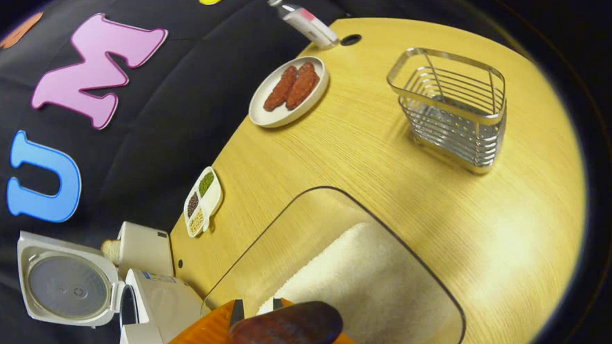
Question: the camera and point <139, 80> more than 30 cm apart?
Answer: yes

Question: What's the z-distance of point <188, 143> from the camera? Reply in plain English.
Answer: Point <188, 143> lies at roughly 57.5 cm from the camera.

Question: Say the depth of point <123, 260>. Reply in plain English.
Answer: Point <123, 260> lies at roughly 35.1 cm from the camera.

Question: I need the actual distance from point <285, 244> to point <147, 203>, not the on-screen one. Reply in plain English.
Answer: distance from point <285, 244> to point <147, 203> is roughly 54.6 cm

